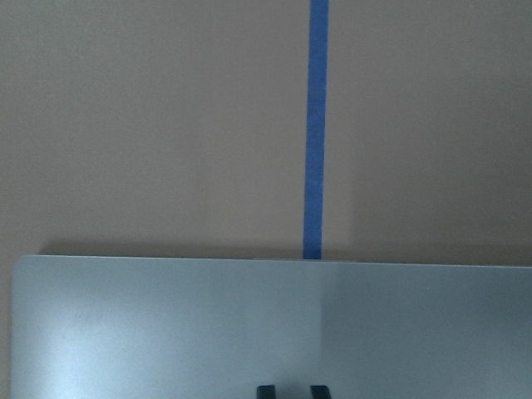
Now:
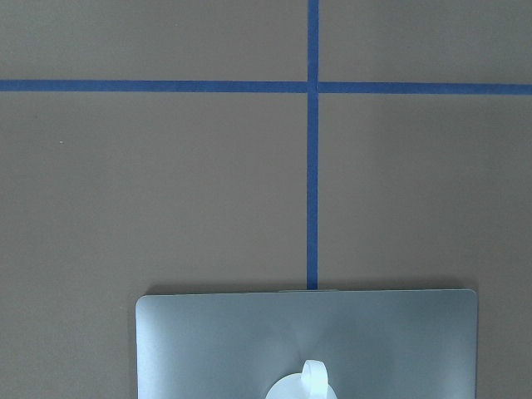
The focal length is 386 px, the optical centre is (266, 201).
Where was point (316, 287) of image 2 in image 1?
[319, 255]
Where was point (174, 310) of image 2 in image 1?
[74, 282]
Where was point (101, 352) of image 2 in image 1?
out of view
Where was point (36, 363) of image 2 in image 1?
out of view
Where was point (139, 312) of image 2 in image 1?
[16, 280]
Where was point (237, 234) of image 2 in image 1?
[187, 162]
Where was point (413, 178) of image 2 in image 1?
[488, 73]
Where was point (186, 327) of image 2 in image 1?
[93, 313]
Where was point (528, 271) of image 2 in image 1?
out of view
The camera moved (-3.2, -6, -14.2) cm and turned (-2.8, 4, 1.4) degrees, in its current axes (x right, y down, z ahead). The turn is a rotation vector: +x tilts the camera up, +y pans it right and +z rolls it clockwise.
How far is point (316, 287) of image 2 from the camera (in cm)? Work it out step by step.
Same point in image 1: (319, 255)
Lens distortion: small
With the camera's turn undone = (319, 255) rotated by (2.8, -4, -1.4) degrees = (293, 235)
Parallax in y = 235 - 287 = -52 px
Pixels from centre = 235 - 201 = 34 px
Depth = (focal length * move down - pixels from centre * move ahead) / parallax = (386 * (-6) - 34 * (-14.2)) / (-52) = (-2316 - (-482.8)) / (-52) = -1833.2 / (-52) = 35.3 cm
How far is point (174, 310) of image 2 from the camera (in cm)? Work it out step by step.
Same point in image 1: (74, 282)
Lens distortion: small
With the camera's turn undone = (74, 282) rotated by (2.8, -4, -1.4) degrees = (43, 270)
Parallax in x = 43 - 174 = -131 px
Pixels from centre = 43 - 266 = -223 px
Depth = (focal length * move right - pixels from centre * move ahead) / parallax = (386 * (-3.2) - (-223) * (-14.2)) / (-131) = (-1235.2 - 3166.6) / (-131) = -4401.8 / (-131) = 33.6 cm
